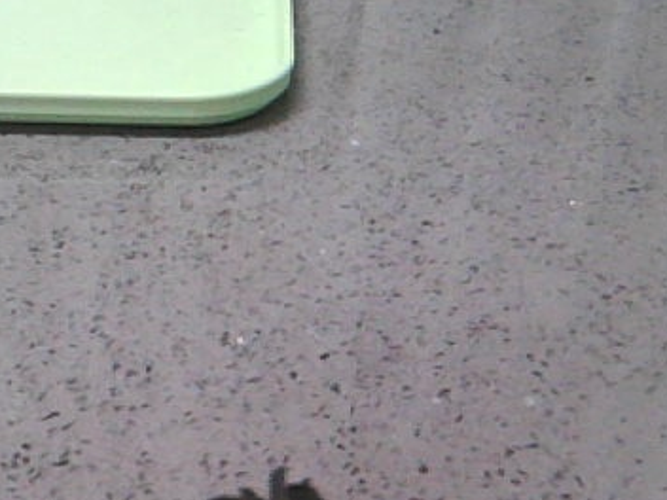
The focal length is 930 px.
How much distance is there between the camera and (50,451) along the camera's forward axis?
0.18 m

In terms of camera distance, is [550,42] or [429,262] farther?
[550,42]

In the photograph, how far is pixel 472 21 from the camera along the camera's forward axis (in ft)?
1.31

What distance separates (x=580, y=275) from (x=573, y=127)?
0.287ft

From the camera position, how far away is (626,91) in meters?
0.34

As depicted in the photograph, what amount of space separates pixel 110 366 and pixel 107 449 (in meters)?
0.03

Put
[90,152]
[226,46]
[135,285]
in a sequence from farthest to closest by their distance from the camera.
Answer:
1. [226,46]
2. [90,152]
3. [135,285]

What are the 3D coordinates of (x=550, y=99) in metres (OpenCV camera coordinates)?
(0.075, -0.052, 0.338)

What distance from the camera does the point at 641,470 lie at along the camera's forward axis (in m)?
0.19

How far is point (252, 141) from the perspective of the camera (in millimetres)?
301

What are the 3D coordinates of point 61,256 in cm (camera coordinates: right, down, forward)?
(-7.1, 0.2, 24.1)

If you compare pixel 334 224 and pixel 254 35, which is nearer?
pixel 334 224

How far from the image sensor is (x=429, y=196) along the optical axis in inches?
10.92

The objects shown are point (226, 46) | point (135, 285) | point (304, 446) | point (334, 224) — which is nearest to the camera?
point (304, 446)

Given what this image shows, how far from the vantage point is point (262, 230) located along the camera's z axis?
0.26m

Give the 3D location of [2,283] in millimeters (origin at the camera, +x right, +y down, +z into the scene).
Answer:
(-83, 8, 230)

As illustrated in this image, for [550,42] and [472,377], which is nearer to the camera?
[472,377]

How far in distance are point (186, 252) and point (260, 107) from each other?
8.1 centimetres

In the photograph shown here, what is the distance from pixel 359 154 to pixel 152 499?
151 millimetres

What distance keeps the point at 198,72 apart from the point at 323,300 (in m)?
0.14

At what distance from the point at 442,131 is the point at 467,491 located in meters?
0.16

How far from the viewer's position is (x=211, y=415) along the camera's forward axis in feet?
0.64

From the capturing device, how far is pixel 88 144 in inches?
11.58
